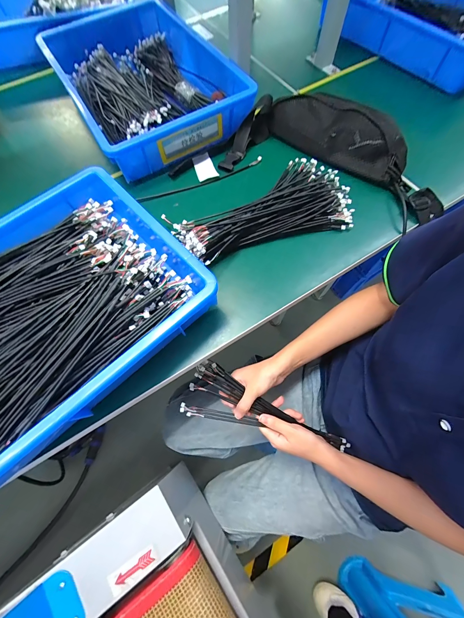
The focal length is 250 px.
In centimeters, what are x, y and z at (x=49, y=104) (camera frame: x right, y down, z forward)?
(-45.7, -51.4, 62.4)

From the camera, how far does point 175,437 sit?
19.40 inches

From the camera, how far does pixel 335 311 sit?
0.416 m

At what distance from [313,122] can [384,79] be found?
1.241 ft

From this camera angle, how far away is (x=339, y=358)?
0.461m

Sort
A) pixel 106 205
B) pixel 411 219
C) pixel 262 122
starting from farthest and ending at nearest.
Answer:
pixel 262 122
pixel 411 219
pixel 106 205

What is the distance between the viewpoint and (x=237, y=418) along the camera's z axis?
401 millimetres

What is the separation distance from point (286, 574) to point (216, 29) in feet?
5.512

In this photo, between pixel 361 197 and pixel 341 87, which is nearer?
pixel 361 197

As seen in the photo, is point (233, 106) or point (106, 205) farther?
point (233, 106)

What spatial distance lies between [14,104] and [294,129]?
69.2cm

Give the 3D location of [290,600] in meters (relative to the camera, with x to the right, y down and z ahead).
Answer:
(0.185, 0.926, 0.790)

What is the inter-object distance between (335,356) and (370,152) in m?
0.365

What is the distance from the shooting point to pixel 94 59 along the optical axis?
1.825 ft

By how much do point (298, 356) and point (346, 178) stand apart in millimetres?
321

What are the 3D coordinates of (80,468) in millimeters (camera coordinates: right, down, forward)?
(-541, 569, 886)

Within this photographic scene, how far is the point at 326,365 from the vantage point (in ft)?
1.562

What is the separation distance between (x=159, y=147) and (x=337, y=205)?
1.068 feet

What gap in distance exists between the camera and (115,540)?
0.552 m

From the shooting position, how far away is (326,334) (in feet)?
1.348

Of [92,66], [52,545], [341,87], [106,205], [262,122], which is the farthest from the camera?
[52,545]

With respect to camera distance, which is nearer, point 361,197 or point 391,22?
point 361,197

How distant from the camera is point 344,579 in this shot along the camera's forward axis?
0.789 m
